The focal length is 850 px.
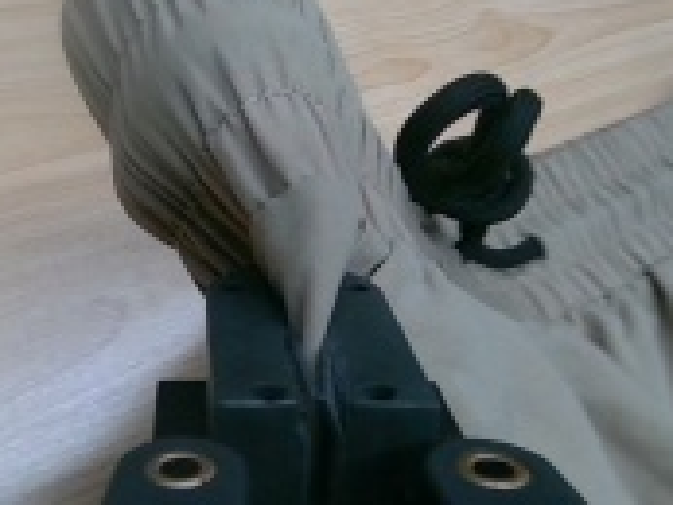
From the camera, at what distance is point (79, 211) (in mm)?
222

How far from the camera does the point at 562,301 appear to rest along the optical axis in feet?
0.873

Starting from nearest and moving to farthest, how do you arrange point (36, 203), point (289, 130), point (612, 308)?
point (289, 130)
point (36, 203)
point (612, 308)

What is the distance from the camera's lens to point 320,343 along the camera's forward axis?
94mm

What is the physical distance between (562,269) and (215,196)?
185 millimetres

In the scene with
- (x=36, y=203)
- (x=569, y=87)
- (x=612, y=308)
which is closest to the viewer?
(x=36, y=203)

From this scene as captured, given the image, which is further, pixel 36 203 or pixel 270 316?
pixel 36 203

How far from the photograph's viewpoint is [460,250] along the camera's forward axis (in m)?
0.258

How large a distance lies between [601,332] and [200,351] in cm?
12.4

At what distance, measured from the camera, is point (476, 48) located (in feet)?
1.078

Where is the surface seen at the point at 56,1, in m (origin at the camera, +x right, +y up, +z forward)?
(-0.090, 0.081, 0.262)

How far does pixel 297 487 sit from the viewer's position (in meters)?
0.078

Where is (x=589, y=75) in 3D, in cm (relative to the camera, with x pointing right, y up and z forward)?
(9.5, 6.8, 34.5)

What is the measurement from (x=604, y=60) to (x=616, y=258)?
105 mm

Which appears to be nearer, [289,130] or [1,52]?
[289,130]

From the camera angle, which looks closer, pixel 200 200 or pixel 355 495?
pixel 355 495

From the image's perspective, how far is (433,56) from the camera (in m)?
0.316

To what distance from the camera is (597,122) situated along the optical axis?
1.081 feet

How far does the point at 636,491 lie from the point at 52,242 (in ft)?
0.554

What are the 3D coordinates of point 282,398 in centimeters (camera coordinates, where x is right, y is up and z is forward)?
(-0.5, -1.4, 8.0)

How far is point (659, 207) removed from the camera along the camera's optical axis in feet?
1.002

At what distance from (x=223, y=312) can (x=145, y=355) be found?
0.387 ft
